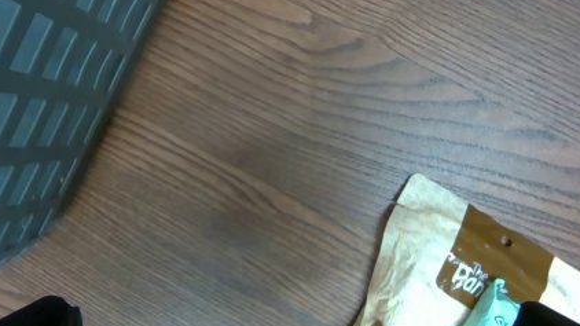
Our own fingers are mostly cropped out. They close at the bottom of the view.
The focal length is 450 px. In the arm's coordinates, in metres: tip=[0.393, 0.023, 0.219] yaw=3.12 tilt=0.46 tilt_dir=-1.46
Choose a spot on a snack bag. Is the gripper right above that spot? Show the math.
Snack bag: pixel (448, 249)
Where the gripper would land: (307, 214)
Error right in the image ≈ 0.091 m
Error up in the image ≈ -0.019 m
Image right, in the arm's axes = (cos(yaw), sin(yaw)) = (cos(3.12), sin(3.12)) = (-1.000, 0.022)
Image up, in the arm's axes = (-sin(yaw), cos(yaw)) = (-0.022, -1.000)
Move = error right × image right + error up × image up = 0.091 × (-1.000, 0.022) + (-0.019) × (-0.022, -1.000) = (-0.091, 0.021) m
New position = tip + move = (0.393, 0.023) + (-0.091, 0.021) = (0.302, 0.044) m
Length of the move = √((-0.091)² + 0.021²) = 0.093 m
Lined up (within 0.02 m)? 0.093 ≥ 0.02, so no
